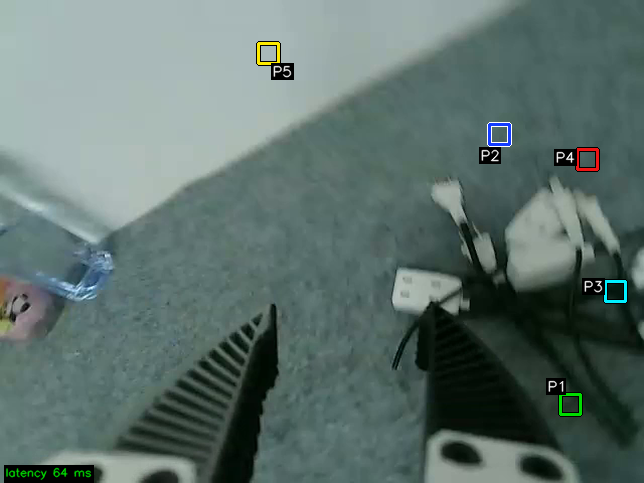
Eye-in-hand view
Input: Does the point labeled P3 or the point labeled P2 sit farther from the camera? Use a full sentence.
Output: Of the point labeled P3 and the point labeled P2, the one farther from the camera is the point labeled P2.
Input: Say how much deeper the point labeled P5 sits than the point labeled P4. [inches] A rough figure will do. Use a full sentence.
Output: In this image, the point labeled P5 is behind the point labeled P4 by roughly 3 in.
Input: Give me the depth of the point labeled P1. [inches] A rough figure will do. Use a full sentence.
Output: The z-distance from the camera to the point labeled P1 is 11 in.
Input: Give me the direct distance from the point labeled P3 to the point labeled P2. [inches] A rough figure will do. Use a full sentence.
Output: The segment joining the point labeled P3 and the point labeled P2 has a length of 5 in.
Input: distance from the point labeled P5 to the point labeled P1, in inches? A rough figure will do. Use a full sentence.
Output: The vector from the point labeled P5 to the point labeled P1 has a length of 14 in.
